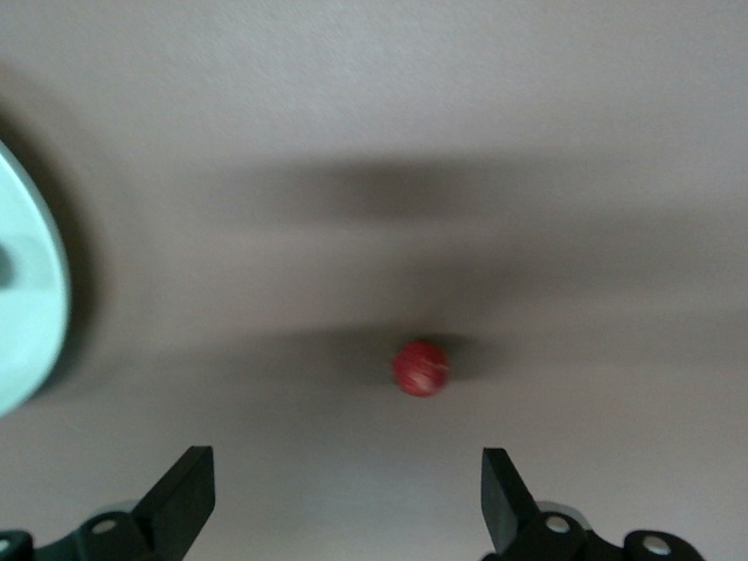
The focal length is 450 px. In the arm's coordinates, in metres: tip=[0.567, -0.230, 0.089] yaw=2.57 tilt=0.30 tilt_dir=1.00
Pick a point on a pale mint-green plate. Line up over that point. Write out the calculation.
Pale mint-green plate: at (35, 283)
Where the gripper would land: (358, 332)
Offset right in the picture ≈ -0.168 m
Offset up in the picture ≈ 0.035 m
Picture right, in the arm's axes = (cos(yaw), sin(yaw)) = (cos(2.57), sin(2.57)) = (-0.841, 0.541)
Picture up, in the arm's axes = (-sin(yaw), cos(yaw)) = (-0.541, -0.841)
Move = offset right × picture right + offset up × picture up = -0.168 × (-0.841, 0.541) + 0.035 × (-0.541, -0.841) = (0.122, -0.120) m
New position = tip + move = (0.567, -0.230) + (0.122, -0.120) = (0.689, -0.350) m
Length of the move = √(0.122² + (-0.120)²) = 0.171 m
Already lined up (within 0.02 m)? 0.171 ≥ 0.02, so no
